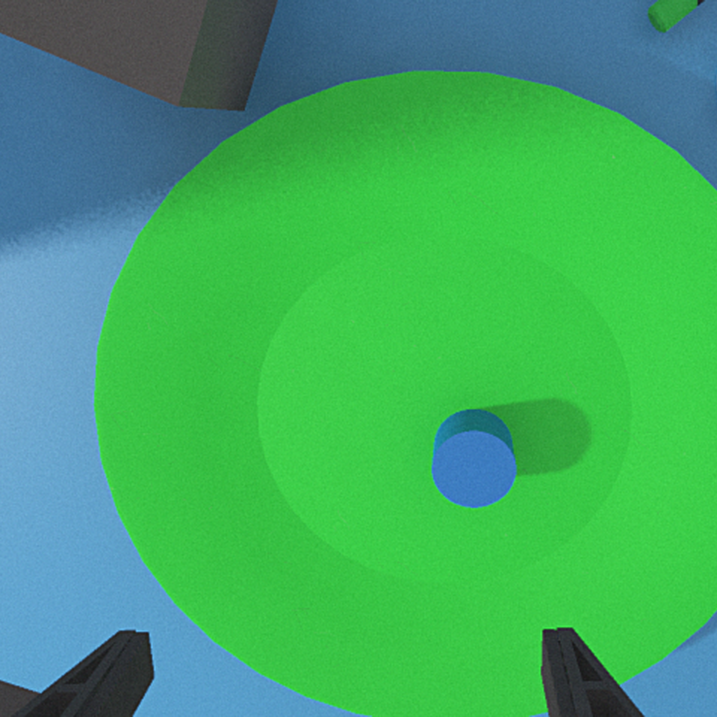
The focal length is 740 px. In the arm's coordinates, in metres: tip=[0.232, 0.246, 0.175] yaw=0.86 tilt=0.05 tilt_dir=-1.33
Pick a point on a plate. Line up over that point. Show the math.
Plate: pixel (413, 318)
Where the gripper would land: (413, 357)
Gap right in the picture ~ 0.000 m
Gap up in the picture ~ 0.015 m
Picture right, in the arm's axes = (cos(yaw), sin(yaw)) = (cos(0.86), sin(0.86)) = (0.652, 0.758)
Picture up, in the arm's axes = (-sin(yaw), cos(yaw)) = (-0.758, 0.652)
Move = gap right * picture right + gap up * picture up = 0.000 * (0.652, 0.758) + 0.015 * (-0.758, 0.652) = (-0.011, 0.010) m
New position = tip + move = (0.232, 0.246) + (-0.011, 0.010) = (0.221, 0.256) m
Length of the move = sqrt((-0.011)**2 + 0.010**2) = 0.015 m
Lined up to begin with (within 0.02 m)? 0.015 < 0.02, so yes
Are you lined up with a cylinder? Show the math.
Cylinder: pixel (474, 459)
Where the gripper would land: (413, 357)
Gap right in the picture ~ 0.022 m
Gap up in the picture ~ -0.031 m
Picture right, in the arm's axes = (cos(yaw), sin(yaw)) = (cos(0.86), sin(0.86)) = (0.652, 0.758)
Picture up, in the arm's axes = (-sin(yaw), cos(yaw)) = (-0.758, 0.652)
Move = gap right * picture right + gap up * picture up = 0.022 * (0.652, 0.758) + (-0.031) * (-0.758, 0.652) = (0.038, -0.004) m
New position = tip + move = (0.232, 0.246) + (0.038, -0.004) = (0.270, 0.242) m
Length of the move = sqrt(0.038**2 + (-0.004)**2) = 0.038 m
Lined up (within 0.02 m)? 0.038 >= 0.02, so no
